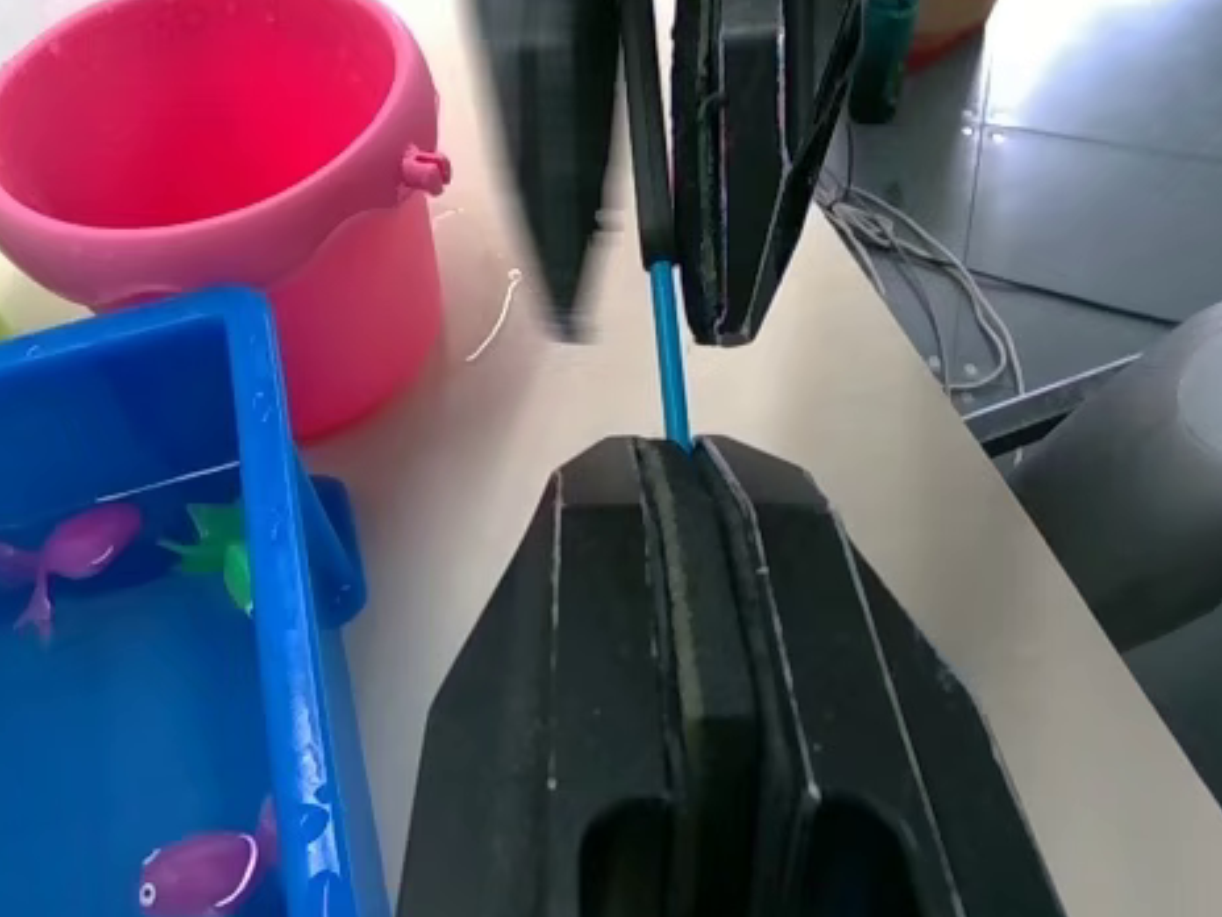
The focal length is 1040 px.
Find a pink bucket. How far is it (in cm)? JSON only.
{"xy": [212, 162], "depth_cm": 30.9}
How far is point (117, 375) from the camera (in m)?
0.22
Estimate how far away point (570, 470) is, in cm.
8.0
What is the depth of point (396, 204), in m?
0.25
